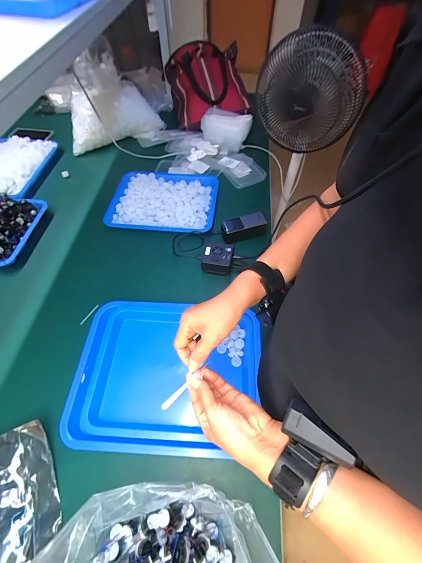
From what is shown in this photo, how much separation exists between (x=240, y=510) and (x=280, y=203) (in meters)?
1.053

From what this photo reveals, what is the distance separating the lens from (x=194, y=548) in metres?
0.387

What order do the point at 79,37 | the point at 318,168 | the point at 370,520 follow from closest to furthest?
the point at 370,520 < the point at 79,37 < the point at 318,168

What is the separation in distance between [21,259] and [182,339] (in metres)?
0.616

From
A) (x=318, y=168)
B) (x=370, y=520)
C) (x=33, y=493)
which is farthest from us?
(x=318, y=168)

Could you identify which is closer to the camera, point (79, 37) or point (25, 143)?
point (79, 37)

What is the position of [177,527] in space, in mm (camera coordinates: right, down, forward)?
(-51, 378, 398)

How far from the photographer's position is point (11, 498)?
0.439 m

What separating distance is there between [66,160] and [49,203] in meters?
0.191

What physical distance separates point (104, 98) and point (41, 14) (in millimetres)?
361

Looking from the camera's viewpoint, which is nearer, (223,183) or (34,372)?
(34,372)

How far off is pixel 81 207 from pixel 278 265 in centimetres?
74.4

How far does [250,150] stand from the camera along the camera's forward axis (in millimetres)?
989

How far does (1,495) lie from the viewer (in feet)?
1.434

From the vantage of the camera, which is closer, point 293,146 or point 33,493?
point 33,493

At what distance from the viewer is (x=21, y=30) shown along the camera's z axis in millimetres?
535

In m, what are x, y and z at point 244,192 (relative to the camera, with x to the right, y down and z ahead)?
(0.113, -0.302, 0.880)

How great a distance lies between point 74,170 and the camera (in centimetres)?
88.6

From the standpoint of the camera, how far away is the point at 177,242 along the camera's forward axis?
763mm

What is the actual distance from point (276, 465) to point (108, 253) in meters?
0.660

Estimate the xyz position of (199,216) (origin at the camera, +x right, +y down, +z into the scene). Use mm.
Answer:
(-35, -199, 799)

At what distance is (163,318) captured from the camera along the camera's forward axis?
2.015 feet

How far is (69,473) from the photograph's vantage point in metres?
0.486
